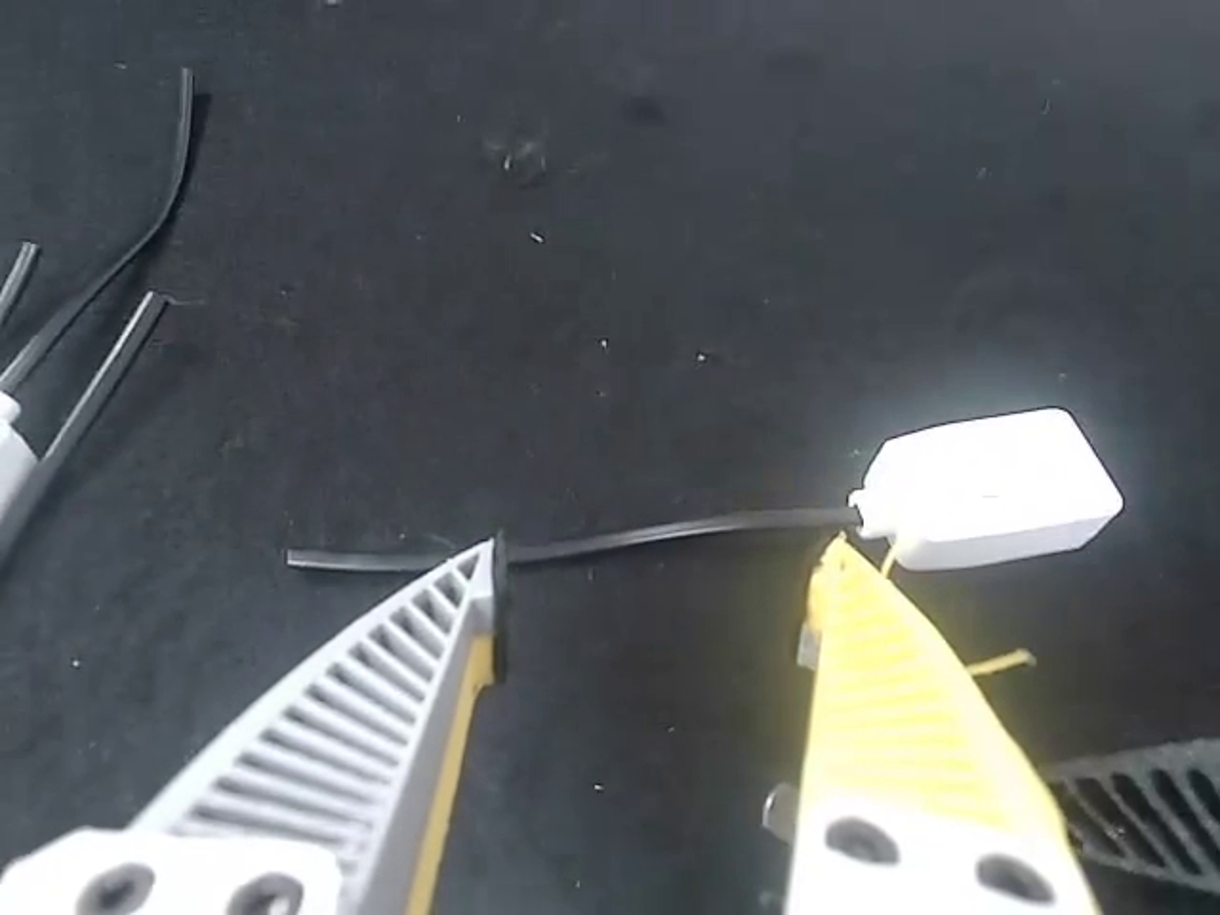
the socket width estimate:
1.4 in
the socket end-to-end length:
2.2 in
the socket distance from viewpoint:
7.7 in
